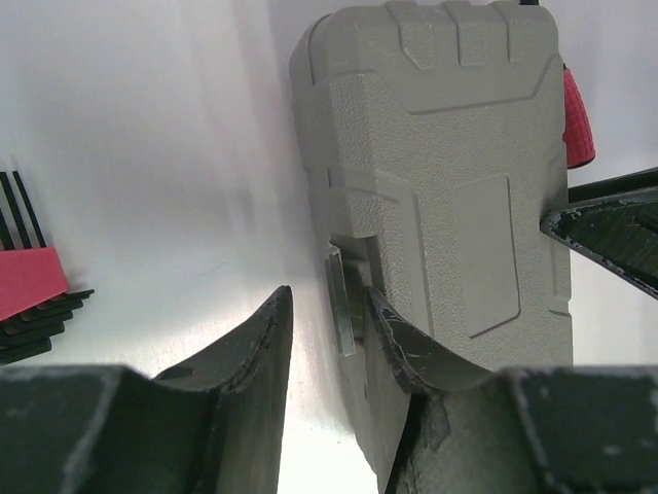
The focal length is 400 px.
### left shift needed to align gripper with the grey case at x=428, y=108?
No

### Looking at this photo, what's the depth of the grey case in inches?
6

